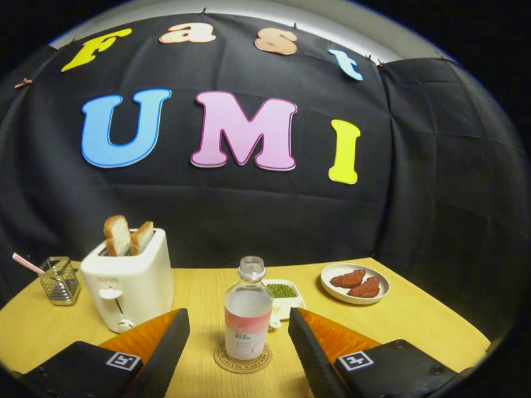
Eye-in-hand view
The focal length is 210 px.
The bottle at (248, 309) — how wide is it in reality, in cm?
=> The estimated width of the bottle at (248, 309) is 5.3 centimetres.
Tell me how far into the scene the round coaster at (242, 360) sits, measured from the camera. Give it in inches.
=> Relative to the camera, the round coaster at (242, 360) sits at a depth of 9.6 inches.
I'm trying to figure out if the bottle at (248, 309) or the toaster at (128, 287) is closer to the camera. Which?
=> Out of the bottle at (248, 309) and the toaster at (128, 287), closest to the camera is the bottle.
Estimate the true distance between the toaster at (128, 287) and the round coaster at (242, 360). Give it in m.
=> The 3D distance between the toaster at (128, 287) and the round coaster at (242, 360) comes to 0.205 metres.
